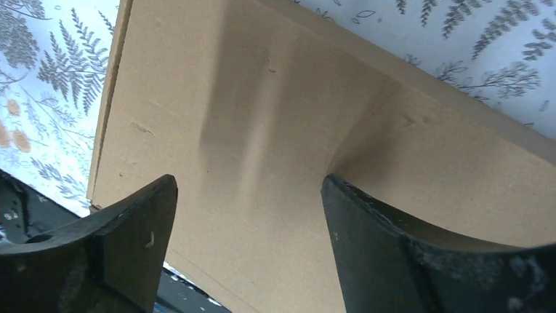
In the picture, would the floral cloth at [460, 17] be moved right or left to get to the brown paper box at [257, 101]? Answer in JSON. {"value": "left"}
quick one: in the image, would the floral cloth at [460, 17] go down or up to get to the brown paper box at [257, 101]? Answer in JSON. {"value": "down"}
